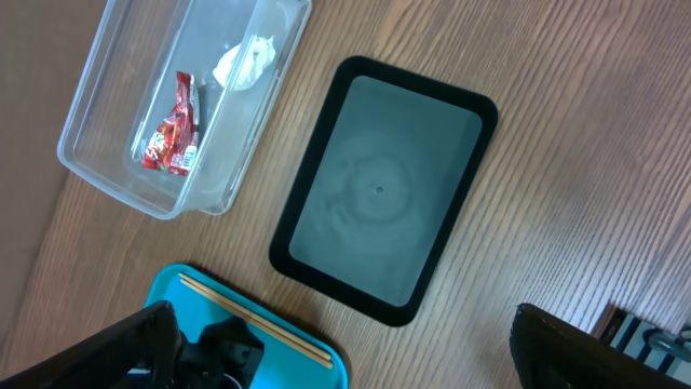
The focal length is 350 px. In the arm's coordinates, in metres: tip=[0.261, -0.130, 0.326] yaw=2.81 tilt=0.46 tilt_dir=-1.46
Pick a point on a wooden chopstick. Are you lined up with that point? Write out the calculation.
Wooden chopstick: at (298, 344)
Spot straight below the gripper: (402, 218)
Gap right in the image ~ -0.130 m
Gap up in the image ~ -0.165 m
Image right, in the arm's axes = (cos(yaw), sin(yaw)) = (cos(2.81), sin(2.81)) = (-0.946, 0.326)
Image up, in the arm's axes = (-sin(yaw), cos(yaw)) = (-0.326, -0.946)
Move = gap right * image right + gap up * image up = -0.130 * (-0.946, 0.326) + (-0.165) * (-0.326, -0.946) = (0.177, 0.114) m
New position = tip + move = (0.261, -0.130) + (0.177, 0.114) = (0.438, -0.016) m
Distance to move = sqrt(0.177**2 + 0.114**2) = 0.211 m
Lined up (within 0.02 m)? 0.211 >= 0.02, so no
